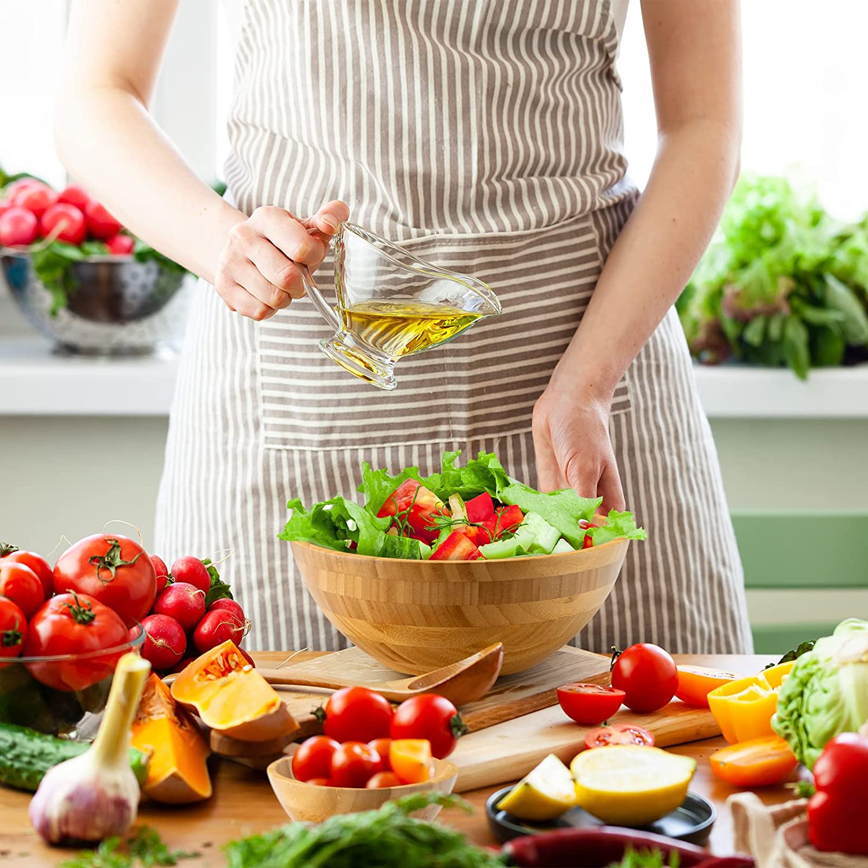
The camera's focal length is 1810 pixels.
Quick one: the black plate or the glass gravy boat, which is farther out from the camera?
the glass gravy boat

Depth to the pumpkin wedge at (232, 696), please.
approx. 1.37m

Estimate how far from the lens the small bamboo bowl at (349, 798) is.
approx. 1.24m

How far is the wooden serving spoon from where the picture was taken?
approx. 1.48m

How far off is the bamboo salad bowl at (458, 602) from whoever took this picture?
approx. 1.50m

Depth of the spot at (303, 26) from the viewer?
approx. 1.88m

